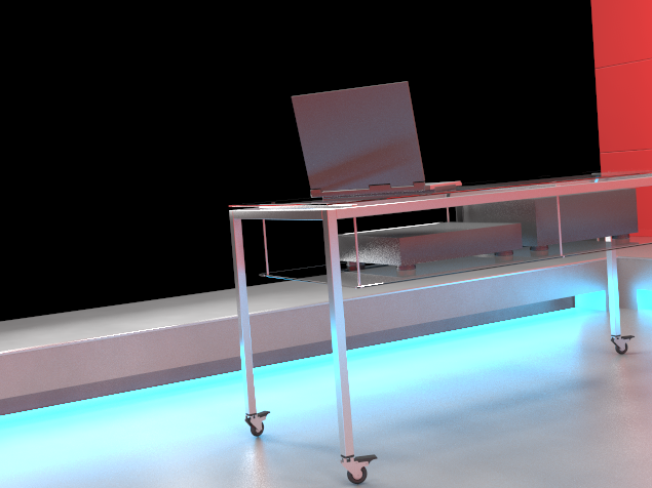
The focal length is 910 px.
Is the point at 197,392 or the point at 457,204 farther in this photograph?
the point at 197,392

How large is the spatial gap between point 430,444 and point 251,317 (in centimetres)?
112

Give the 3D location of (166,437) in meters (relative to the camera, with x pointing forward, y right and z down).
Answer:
(2.75, -0.48, 0.59)

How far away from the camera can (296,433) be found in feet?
8.89

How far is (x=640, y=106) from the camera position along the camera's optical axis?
5.22m

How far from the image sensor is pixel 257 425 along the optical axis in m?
2.68

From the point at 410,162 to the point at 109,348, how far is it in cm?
139

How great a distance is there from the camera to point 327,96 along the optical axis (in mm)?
2393

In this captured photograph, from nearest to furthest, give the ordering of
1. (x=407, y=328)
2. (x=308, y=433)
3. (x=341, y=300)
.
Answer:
(x=341, y=300)
(x=308, y=433)
(x=407, y=328)

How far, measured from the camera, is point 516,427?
103 inches

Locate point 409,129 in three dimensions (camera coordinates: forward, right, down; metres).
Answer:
(2.32, 0.21, -0.29)

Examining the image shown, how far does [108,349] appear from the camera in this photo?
315cm

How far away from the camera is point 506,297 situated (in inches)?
161

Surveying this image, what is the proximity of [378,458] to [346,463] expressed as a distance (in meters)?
0.22

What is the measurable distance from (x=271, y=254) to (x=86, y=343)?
4.65ft

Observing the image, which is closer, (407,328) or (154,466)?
(154,466)

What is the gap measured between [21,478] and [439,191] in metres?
1.37

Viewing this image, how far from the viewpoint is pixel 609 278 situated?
3.44 meters

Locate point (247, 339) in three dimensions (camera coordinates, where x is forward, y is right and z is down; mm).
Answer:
(2654, -228, 280)

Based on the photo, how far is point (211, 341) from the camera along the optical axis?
336cm

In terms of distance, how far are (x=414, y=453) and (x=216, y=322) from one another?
1.15m

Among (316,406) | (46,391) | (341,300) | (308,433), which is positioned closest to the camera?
(341,300)

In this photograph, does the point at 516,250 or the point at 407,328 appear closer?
the point at 516,250
